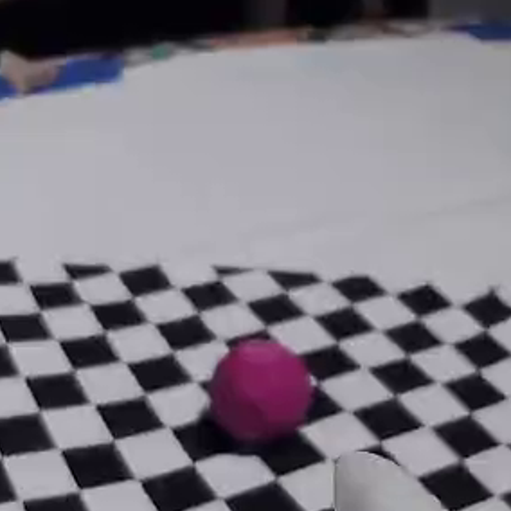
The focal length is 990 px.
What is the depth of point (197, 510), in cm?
30.3
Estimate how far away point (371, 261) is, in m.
0.439
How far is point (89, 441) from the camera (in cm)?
32.6
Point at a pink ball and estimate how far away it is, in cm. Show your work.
Pixel: (259, 389)
Edge pixels: (211, 392), (312, 392)
Apparent span = 312 - 211 = 101 px
Actual span ≈ 3.3 cm
Distance = focal length * actual span / apparent span = 990 * 3.3 / 101 = 32.3 cm
